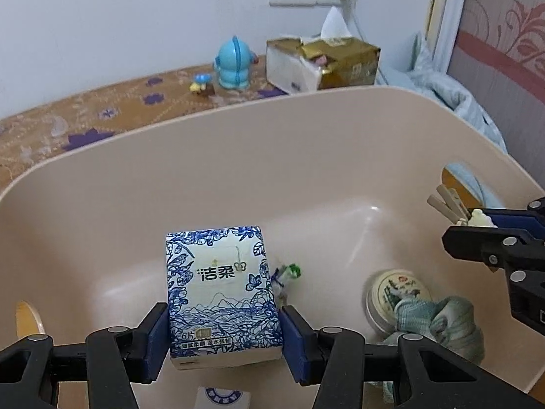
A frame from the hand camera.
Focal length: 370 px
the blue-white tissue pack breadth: 42 mm
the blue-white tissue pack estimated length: 60 mm
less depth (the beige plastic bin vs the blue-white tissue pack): the blue-white tissue pack
